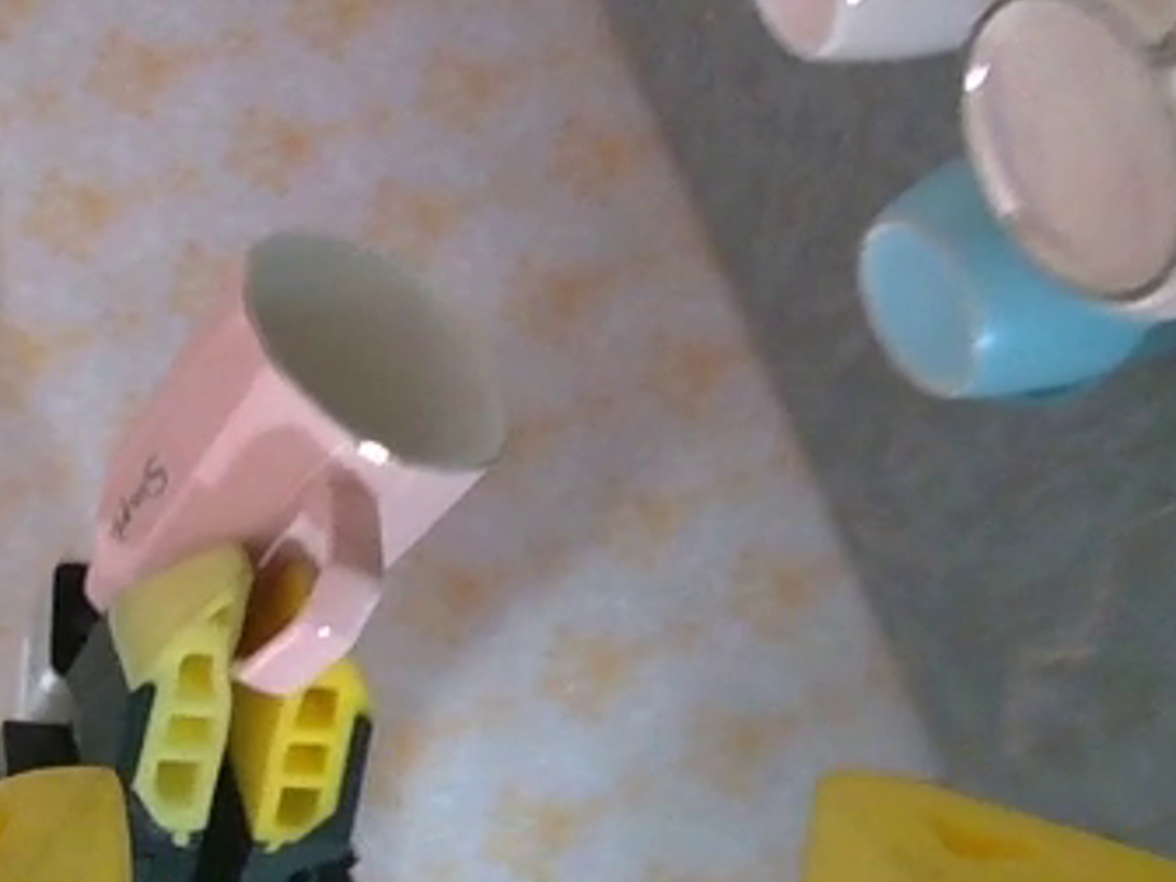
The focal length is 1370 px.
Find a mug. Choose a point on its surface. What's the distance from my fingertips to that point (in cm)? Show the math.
Where the fingertips would meet: at (471, 832), depth ≈ 9.3 cm
Mug: at (260, 435), depth ≈ 32.4 cm
Ahead = object depth − fingertip depth = 32.4 − 9.3 = 23.1 cm
Right of the fingertips ≈ -4.9 cm
Down from the fingertips ≈ -0.7 cm
Straight-line distance = √(ahead² + right² + down²) = √(23.1² + (-4.9)² + (-0.7)²) = 23.6 cm
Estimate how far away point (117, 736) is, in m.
0.315
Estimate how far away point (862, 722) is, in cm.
81.8
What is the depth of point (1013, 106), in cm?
30.9
